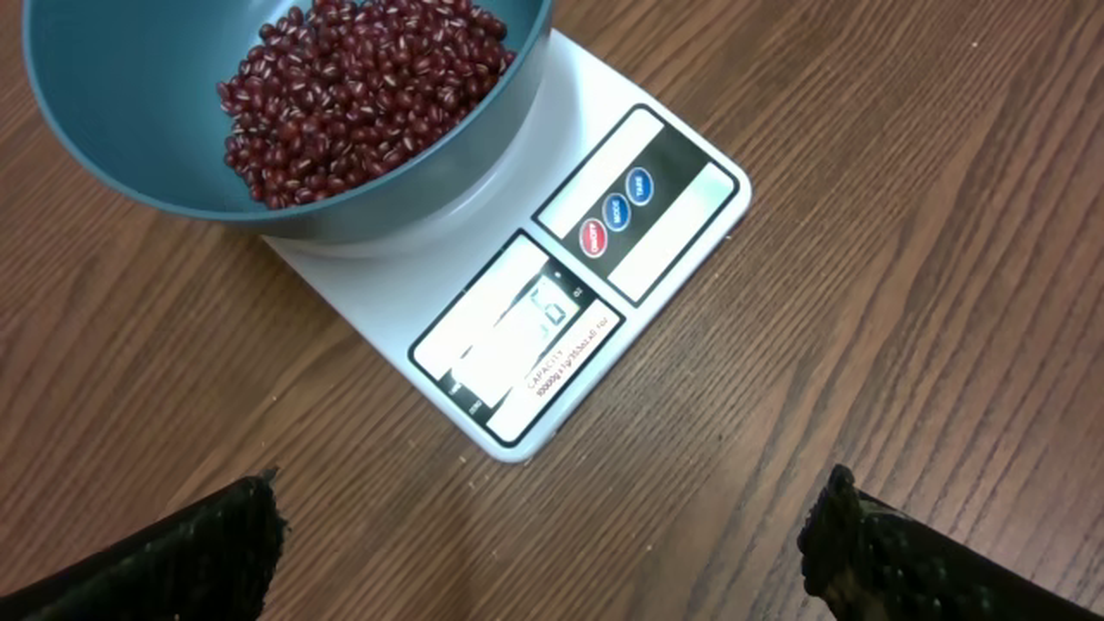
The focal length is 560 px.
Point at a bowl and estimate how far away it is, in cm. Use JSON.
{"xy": [131, 59], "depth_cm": 19.8}
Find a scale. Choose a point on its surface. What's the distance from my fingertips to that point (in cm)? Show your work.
Where the fingertips would meet: at (548, 510), depth ~ 9.5 cm
Scale: at (501, 299), depth ~ 22.1 cm
Ahead = object depth - fingertip depth = 22.1 - 9.5 = 12.6 cm
Right of the fingertips ~ -2.0 cm
Down from the fingertips ~ -3.9 cm
Total distance = sqrt(ahead**2 + right**2 + down**2) = sqrt(12.6**2 + (-2.0)**2 + (-3.9)**2) = 13.3 cm
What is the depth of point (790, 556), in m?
0.21
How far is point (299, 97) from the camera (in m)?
0.22
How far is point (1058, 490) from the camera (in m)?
0.20
